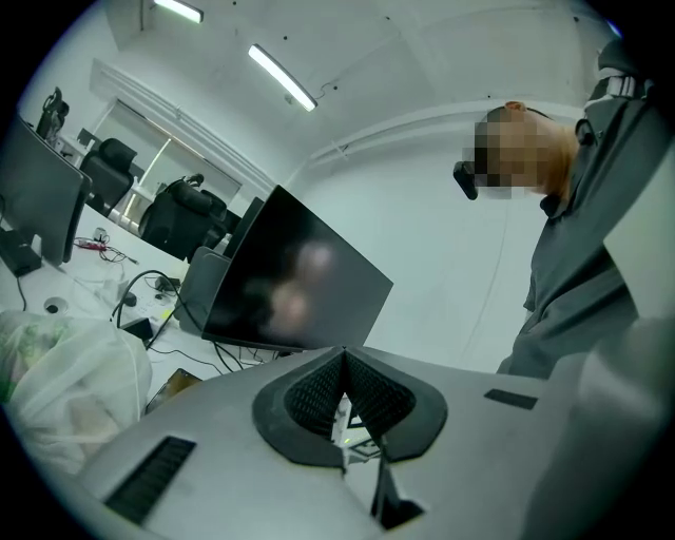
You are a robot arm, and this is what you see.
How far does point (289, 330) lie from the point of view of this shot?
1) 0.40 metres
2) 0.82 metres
1
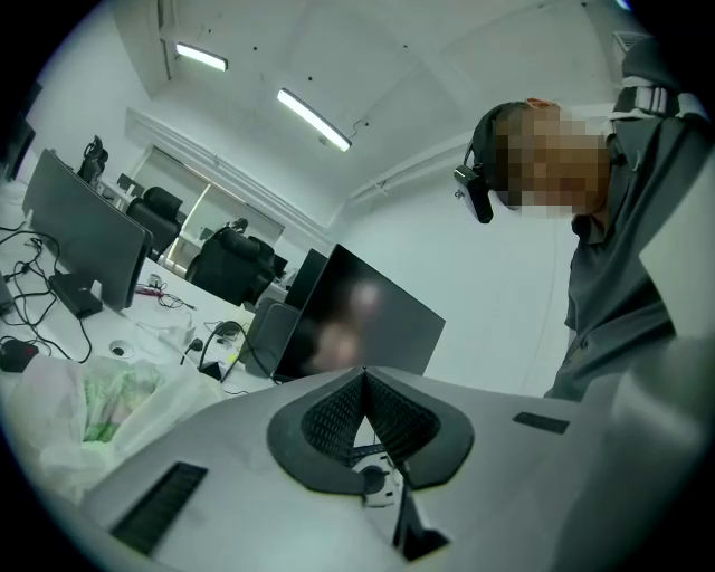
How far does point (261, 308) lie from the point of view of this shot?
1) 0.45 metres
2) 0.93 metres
1
